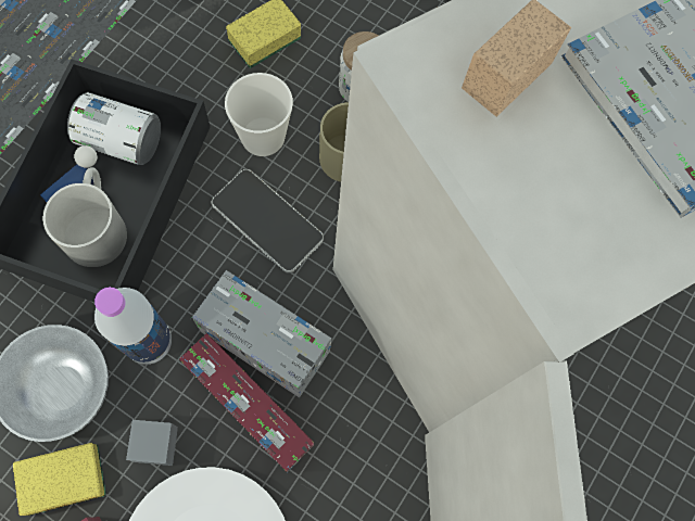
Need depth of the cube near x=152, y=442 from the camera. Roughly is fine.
roughly 36 inches
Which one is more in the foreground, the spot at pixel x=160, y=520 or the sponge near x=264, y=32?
the spot at pixel x=160, y=520
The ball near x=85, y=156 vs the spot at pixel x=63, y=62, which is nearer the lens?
the ball near x=85, y=156
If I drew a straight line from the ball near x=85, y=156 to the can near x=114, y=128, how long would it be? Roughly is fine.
roughly 2 inches
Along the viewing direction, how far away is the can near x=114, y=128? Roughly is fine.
roughly 40 inches
